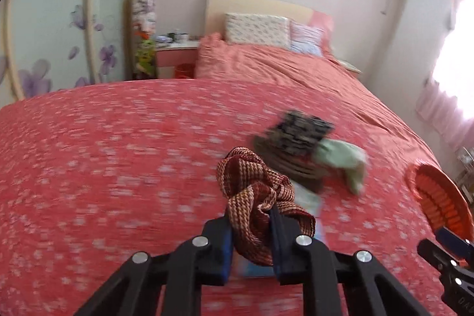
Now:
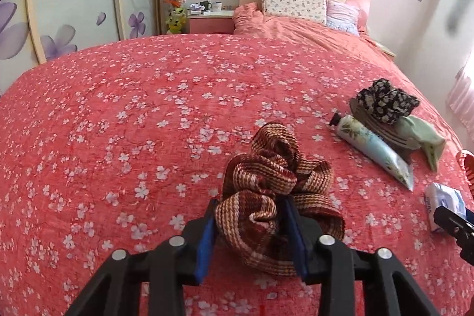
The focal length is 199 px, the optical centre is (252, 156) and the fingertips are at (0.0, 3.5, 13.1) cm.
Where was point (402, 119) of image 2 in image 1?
[319, 147]
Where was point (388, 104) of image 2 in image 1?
[294, 136]
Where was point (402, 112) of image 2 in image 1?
[310, 142]
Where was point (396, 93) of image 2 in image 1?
[304, 123]
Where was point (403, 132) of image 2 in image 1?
[317, 160]
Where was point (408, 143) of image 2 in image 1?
[315, 173]
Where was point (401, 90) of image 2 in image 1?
[314, 119]
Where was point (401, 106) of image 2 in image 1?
[309, 135]
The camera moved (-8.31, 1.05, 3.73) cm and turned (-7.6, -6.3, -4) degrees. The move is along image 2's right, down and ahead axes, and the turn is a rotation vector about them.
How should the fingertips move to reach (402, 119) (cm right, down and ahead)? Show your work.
Match in image 1: (319, 147)
Lens distortion: too large to triangulate
Depth ~ 20.7 cm
Right of the camera ~ 20.3 cm
Down from the camera ~ -4.9 cm
Offset = (right, down, depth) - fingertips = (20.3, -4.9, 20.7) - (0.0, 3.5, 13.1) = (20.3, -8.4, 7.6) cm
Between the fingers? no
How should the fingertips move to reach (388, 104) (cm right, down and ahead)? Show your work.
Match in image 1: (294, 136)
Lens distortion: too large to triangulate
Depth ~ 19.2 cm
Right of the camera ~ 16.4 cm
Down from the camera ~ -6.2 cm
Offset = (right, down, depth) - fingertips = (16.4, -6.2, 19.2) - (0.0, 3.5, 13.1) = (16.4, -9.7, 6.1) cm
Between the fingers? no
